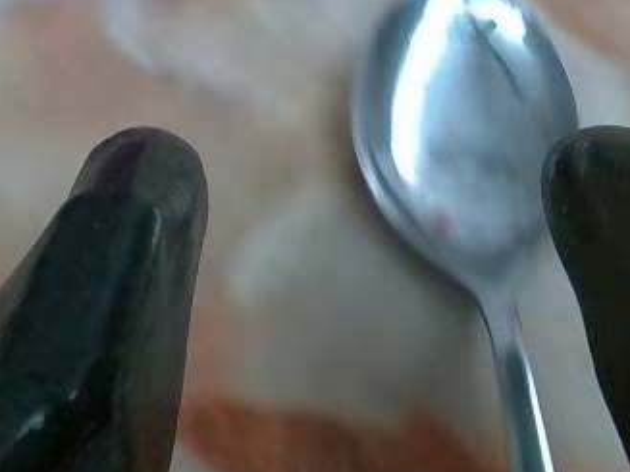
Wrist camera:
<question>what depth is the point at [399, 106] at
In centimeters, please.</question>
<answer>Approximately 14.0 centimeters.</answer>
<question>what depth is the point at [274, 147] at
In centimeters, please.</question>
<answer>Approximately 15.1 centimeters.</answer>
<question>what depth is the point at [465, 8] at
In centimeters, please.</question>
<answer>Approximately 14.7 centimeters.</answer>
